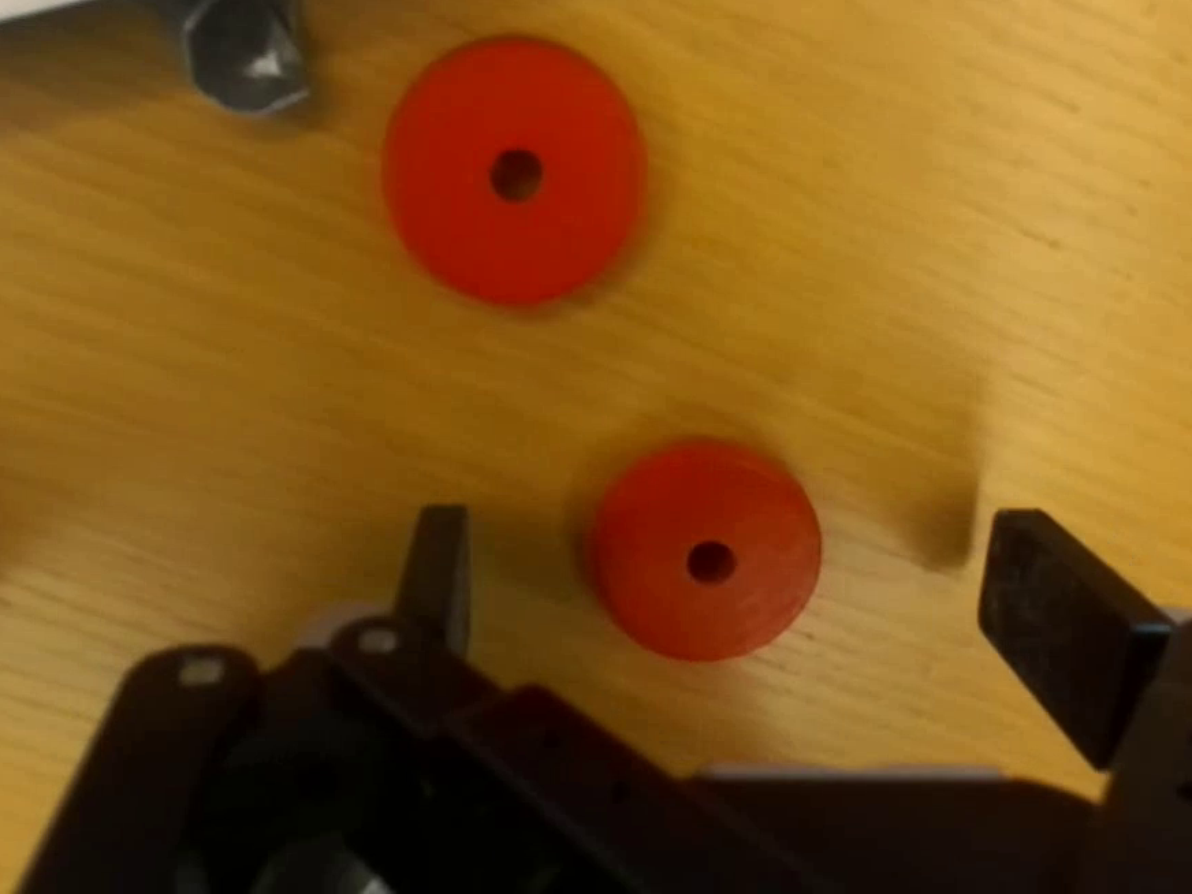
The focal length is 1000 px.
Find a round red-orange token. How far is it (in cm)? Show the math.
Pixel: (511, 157)
Endpoints: (513, 38), (513, 304)
Apparent size = 304 - 38 = 266 px
Real size ≈ 3.5 cm
Distance from the camera = focal length × real size / apparent size = 1000 × 3.5 / 266 = 13.2 cm
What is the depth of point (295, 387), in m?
0.156
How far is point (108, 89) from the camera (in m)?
0.141
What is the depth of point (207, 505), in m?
0.162
